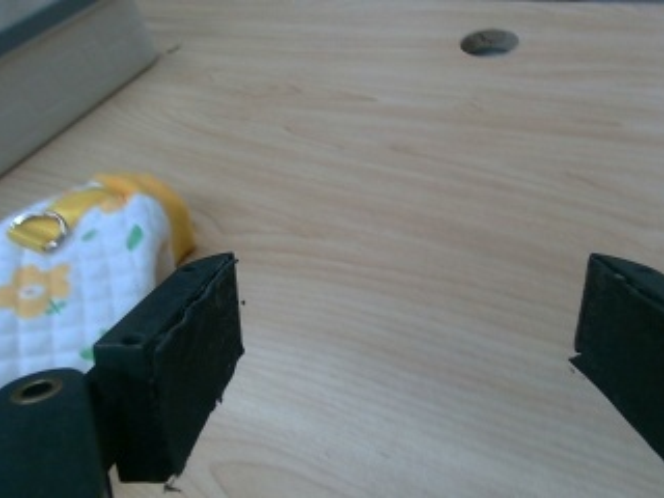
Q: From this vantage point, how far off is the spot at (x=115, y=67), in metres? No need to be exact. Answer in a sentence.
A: The estimated depth of the spot at (x=115, y=67) from the camera is 0.45 m.
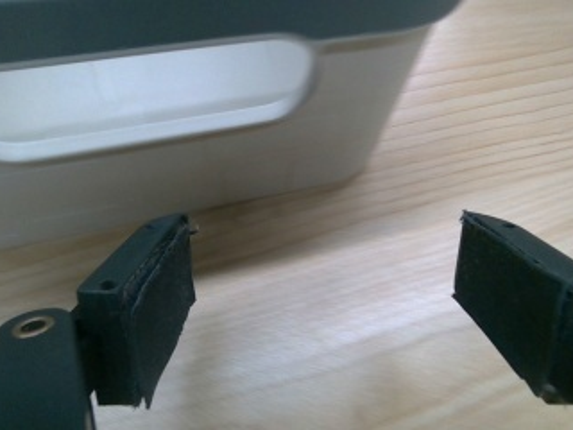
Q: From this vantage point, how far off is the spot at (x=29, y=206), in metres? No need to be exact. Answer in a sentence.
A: The estimated depth of the spot at (x=29, y=206) from the camera is 0.12 m.
